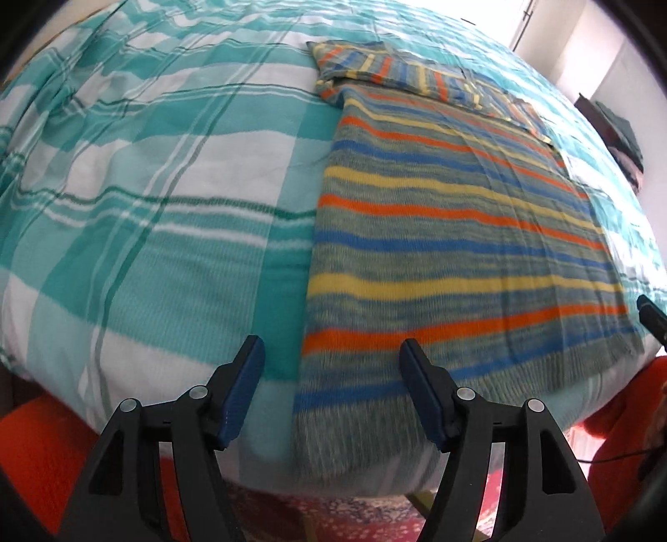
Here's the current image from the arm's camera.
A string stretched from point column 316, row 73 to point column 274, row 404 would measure 13.0 inches.
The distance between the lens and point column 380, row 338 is 4.7 inches.
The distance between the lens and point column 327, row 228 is 5.6 inches.
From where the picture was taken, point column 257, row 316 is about 4.6 inches away.
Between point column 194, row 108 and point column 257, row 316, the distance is 9.1 inches.
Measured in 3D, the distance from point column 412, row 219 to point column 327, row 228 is 2.2 inches.
